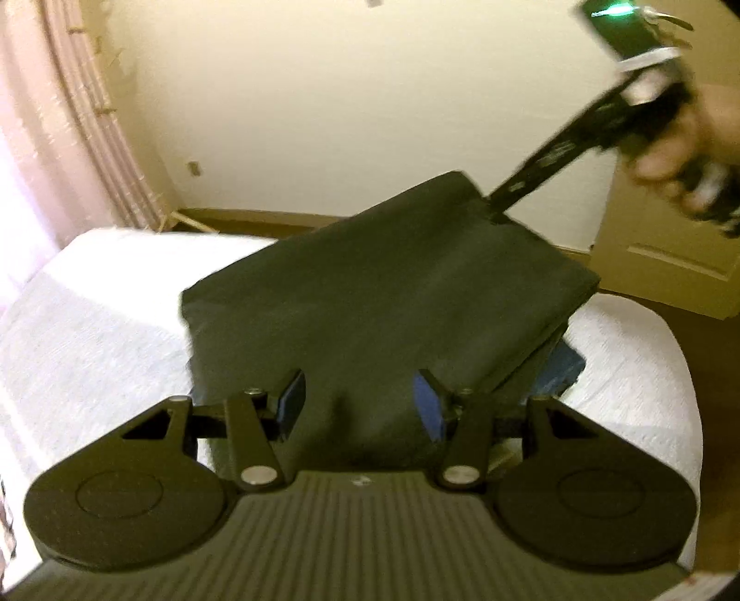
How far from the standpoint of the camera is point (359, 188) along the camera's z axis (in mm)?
1368

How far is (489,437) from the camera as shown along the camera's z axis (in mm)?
78

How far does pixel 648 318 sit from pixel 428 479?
443 millimetres

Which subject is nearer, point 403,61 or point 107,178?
point 403,61

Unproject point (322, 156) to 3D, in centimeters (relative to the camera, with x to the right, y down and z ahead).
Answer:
(-16.4, -58.2, 131.0)

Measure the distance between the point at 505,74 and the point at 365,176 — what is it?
677 millimetres

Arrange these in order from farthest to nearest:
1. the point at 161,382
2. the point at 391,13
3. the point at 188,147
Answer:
the point at 188,147
the point at 391,13
the point at 161,382

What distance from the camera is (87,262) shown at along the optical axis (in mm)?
644

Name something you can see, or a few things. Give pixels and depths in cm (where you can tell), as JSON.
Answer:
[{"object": "dark pants", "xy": [371, 295]}, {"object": "cream wall", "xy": [371, 114], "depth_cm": 110.3}, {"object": "white bed", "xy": [92, 323], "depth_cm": 50.0}]

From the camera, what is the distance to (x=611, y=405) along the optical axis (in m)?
0.28

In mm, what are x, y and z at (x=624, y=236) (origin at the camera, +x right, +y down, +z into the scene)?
(851, -211, 883)

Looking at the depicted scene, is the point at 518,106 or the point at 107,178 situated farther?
the point at 107,178

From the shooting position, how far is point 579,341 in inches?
13.25

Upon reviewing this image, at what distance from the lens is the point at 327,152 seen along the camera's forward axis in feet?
4.24

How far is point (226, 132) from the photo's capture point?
1.37 m

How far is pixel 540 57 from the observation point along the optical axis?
72.6cm

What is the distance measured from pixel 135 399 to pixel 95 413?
8.9 cm

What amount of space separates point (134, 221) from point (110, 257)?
972 mm
